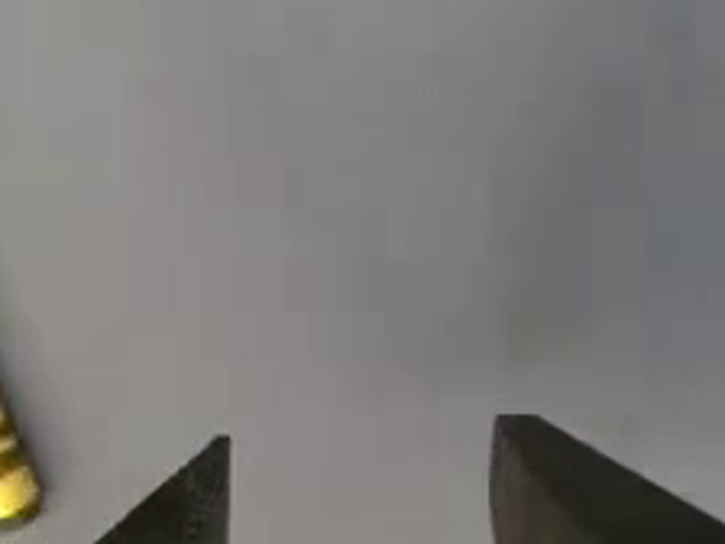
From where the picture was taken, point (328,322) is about 12.8 centimeters away.
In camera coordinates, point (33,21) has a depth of 12.4 centimeters.
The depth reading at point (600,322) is 12.0 centimeters.
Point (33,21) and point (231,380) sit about 5.1 centimeters from each other.
